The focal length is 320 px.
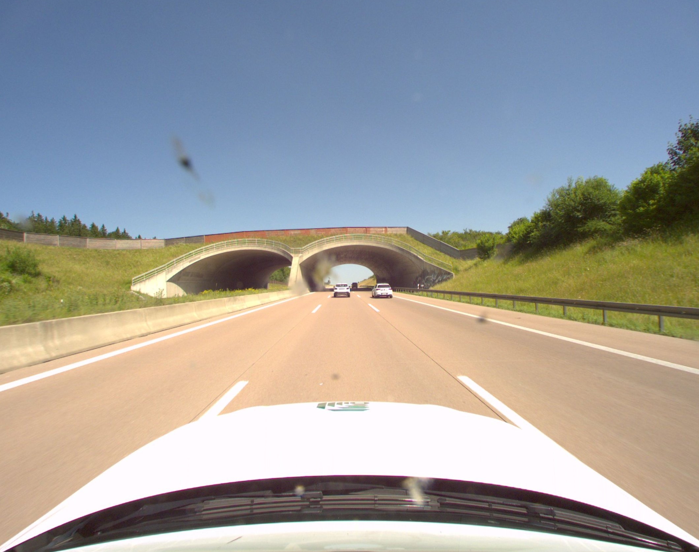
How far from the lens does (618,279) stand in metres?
16.8

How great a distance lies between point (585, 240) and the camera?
26.7m

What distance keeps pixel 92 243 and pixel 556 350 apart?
227 ft

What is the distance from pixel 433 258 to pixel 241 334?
46350mm

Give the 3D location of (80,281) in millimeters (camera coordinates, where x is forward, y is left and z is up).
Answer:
(41207, 35795, -750)

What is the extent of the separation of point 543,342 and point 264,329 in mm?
8126

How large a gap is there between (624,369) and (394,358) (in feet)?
12.6

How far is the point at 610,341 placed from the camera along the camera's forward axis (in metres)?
8.06

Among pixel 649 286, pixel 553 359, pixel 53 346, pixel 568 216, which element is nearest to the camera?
pixel 553 359

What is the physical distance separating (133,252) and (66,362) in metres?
60.9

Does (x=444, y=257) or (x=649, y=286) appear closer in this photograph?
(x=649, y=286)

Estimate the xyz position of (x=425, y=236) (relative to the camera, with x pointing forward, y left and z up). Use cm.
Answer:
(5939, -1381, 709)

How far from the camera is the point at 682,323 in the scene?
35.0 feet

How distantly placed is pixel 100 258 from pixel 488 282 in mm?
58945

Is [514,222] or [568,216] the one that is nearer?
[568,216]

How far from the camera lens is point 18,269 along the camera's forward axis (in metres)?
33.7

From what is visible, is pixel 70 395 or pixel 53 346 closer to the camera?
pixel 70 395

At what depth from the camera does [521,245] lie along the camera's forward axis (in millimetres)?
36238

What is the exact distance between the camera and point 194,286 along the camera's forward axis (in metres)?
59.8

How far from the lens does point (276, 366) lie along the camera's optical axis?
599cm

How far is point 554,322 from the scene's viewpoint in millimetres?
11886

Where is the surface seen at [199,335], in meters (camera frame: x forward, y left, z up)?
(9.66, 4.65, -1.81)

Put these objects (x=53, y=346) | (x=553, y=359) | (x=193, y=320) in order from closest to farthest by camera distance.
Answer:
(x=553, y=359), (x=53, y=346), (x=193, y=320)
